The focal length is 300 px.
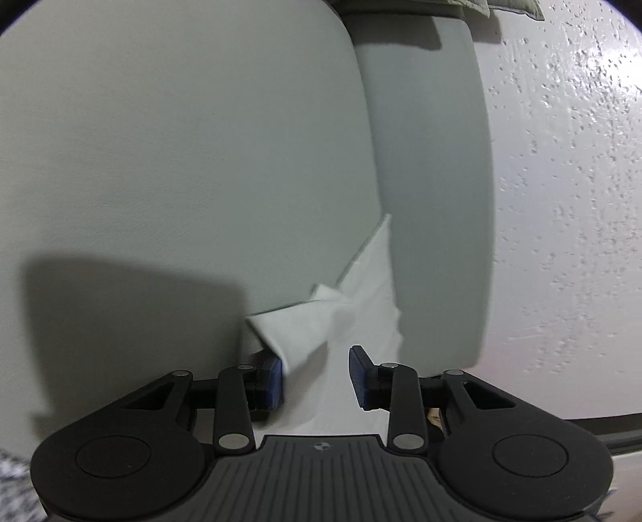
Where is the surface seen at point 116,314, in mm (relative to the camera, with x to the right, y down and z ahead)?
(-77, 11, 90)

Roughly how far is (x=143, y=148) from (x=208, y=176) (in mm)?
41

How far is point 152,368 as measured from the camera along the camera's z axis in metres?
0.104

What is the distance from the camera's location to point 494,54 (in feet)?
1.493

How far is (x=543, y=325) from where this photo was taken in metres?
0.744

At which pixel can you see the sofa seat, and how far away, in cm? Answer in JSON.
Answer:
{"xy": [160, 160], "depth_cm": 10.5}

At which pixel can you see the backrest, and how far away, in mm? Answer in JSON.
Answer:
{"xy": [429, 180], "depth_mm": 546}

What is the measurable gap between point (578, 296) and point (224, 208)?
950 mm

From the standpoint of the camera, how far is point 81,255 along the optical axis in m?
0.076

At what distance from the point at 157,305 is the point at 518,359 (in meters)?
1.031

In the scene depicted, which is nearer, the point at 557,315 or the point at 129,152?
the point at 129,152

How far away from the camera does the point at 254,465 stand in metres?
0.052

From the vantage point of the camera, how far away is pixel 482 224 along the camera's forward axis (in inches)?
23.01

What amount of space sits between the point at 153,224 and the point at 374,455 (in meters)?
0.112

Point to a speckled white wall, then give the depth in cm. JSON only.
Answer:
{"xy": [562, 200], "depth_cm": 57.8}

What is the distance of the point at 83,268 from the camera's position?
7.7 cm

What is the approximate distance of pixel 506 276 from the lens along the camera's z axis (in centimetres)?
64.4

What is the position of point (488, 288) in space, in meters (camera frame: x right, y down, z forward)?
(0.393, 0.008, 0.656)

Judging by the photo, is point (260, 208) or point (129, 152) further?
point (260, 208)

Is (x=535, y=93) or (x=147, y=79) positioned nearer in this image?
(x=147, y=79)
